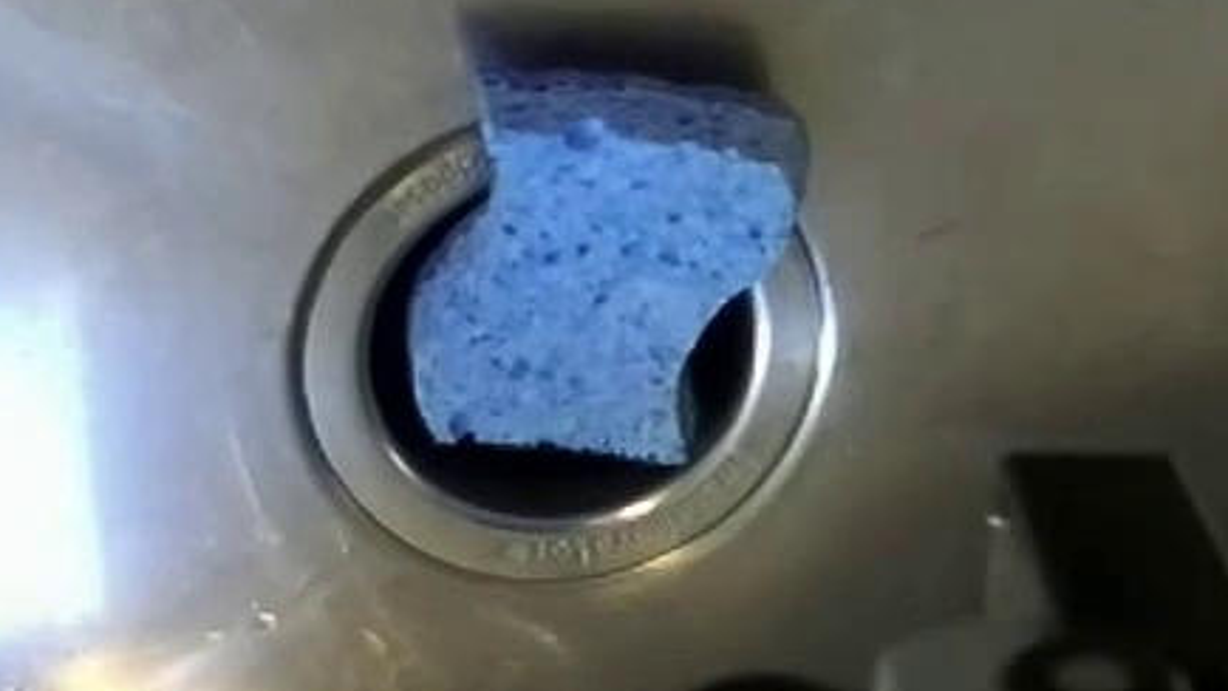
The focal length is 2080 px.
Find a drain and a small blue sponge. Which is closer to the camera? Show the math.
Drain: pixel (536, 516), depth ≈ 48.1 cm
Small blue sponge: pixel (649, 168), depth ≈ 41.7 cm
Comparison: 41.7 < 48.1
Closer to the camera: small blue sponge
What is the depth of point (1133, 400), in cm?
49.4
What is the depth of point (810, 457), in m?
0.485
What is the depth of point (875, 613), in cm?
51.1
